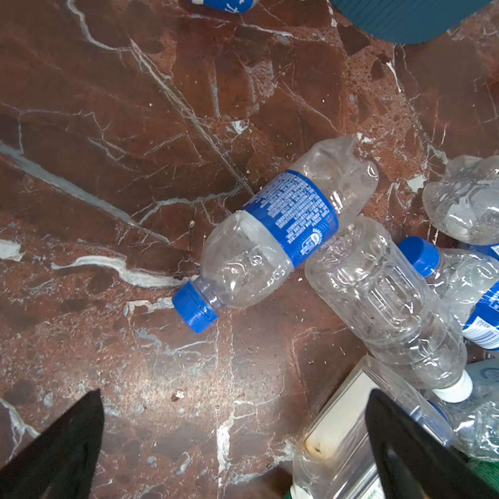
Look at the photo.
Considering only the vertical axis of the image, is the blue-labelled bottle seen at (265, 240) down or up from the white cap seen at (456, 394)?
Up
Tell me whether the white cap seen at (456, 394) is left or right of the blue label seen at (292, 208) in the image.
Right
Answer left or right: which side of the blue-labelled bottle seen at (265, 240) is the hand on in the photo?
Left
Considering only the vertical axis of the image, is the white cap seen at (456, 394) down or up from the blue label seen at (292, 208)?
Down
